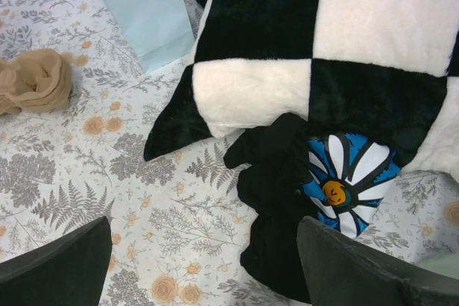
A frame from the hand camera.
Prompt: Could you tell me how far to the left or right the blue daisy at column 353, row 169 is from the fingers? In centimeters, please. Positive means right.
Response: 19.0

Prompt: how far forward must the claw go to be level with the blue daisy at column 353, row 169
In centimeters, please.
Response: 19.8

